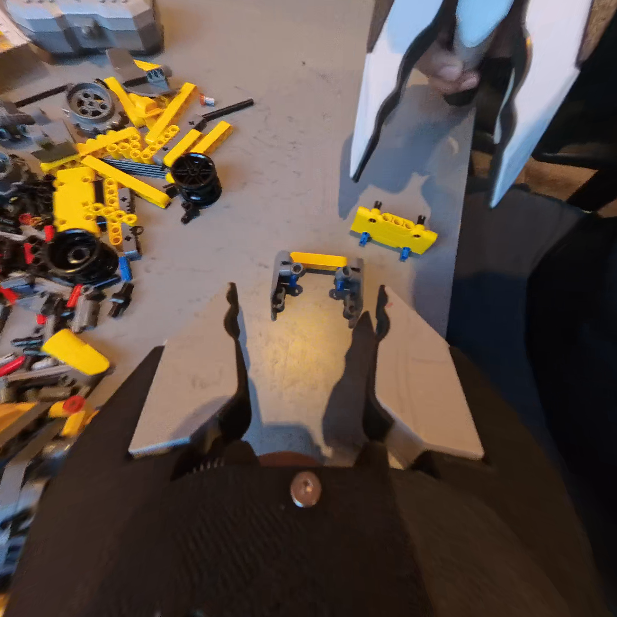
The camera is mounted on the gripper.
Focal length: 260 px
- Need depth of the spot at (x=613, y=391) from the camera. A rough figure will do.
- 0.20 meters
- How far is the spot at (x=94, y=172) from where the picture was taken? A rough figure will do.
- 0.19 meters
- Between the spot at (x=503, y=104) and the spot at (x=613, y=391), how far is it? A rough figure will do.
- 0.23 meters
- Estimate how far from the lens the spot at (x=491, y=219) is. A rough figure will do.
- 0.32 meters
